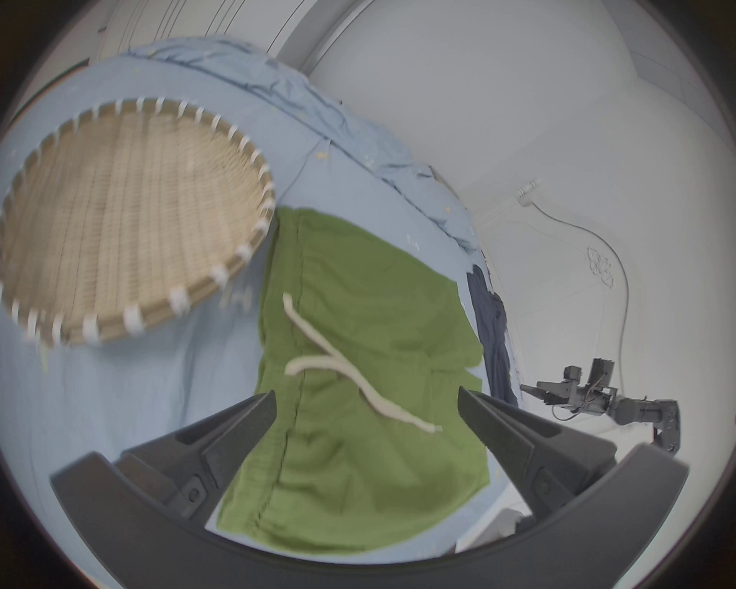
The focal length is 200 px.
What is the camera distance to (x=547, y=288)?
76.5 centimetres

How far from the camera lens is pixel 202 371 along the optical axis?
0.13 metres

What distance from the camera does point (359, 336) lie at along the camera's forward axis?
8.50 inches

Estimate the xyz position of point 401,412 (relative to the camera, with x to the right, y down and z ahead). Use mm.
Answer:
(43, 150, 231)

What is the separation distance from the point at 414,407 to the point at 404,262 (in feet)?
0.90

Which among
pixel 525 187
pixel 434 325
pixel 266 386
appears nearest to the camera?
pixel 266 386

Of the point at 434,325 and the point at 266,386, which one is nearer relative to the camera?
the point at 266,386

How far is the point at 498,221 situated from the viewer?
3.632 ft

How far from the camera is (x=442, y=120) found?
3.636 ft

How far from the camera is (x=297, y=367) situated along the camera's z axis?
14.3 centimetres

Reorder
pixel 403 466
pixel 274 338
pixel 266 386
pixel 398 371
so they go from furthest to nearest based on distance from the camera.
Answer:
pixel 398 371 > pixel 403 466 > pixel 274 338 > pixel 266 386

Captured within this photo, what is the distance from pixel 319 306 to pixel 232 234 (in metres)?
0.12

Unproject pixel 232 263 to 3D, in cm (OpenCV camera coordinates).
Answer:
(-8.7, -2.1, 11.3)

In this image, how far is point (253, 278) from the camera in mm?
189

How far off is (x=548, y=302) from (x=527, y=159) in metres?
1.18

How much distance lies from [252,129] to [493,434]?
509 mm

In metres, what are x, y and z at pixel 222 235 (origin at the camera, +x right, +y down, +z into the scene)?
(-0.150, -0.062, 0.172)

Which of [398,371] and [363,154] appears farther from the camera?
[363,154]

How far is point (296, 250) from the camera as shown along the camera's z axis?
0.20 m

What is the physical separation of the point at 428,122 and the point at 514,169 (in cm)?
74.9

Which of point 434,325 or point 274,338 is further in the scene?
point 434,325

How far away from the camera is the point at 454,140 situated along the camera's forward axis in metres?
1.22

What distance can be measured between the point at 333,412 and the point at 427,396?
0.606 feet
